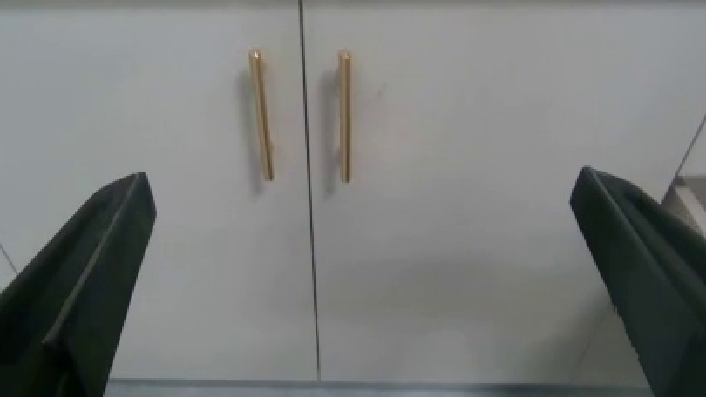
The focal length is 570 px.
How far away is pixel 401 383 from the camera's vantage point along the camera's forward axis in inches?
42.95

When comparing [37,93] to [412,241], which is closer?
[37,93]

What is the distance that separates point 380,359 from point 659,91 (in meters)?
0.573

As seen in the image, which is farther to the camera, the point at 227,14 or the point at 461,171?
the point at 461,171

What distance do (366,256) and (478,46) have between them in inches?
12.59

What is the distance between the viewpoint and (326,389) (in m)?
1.088

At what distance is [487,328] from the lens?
0.876 metres

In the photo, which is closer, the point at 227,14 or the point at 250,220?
the point at 227,14

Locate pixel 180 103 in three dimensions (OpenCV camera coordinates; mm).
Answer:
(-179, -98, 585)

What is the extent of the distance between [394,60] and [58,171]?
40.5 cm

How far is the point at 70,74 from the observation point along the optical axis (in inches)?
21.92

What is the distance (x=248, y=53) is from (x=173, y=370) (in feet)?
2.029

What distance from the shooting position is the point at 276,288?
799 mm

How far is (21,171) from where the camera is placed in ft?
2.103

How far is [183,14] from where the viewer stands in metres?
0.517

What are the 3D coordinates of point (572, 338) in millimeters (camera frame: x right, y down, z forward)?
(342, 220, 897)

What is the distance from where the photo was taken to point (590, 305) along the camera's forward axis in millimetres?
839
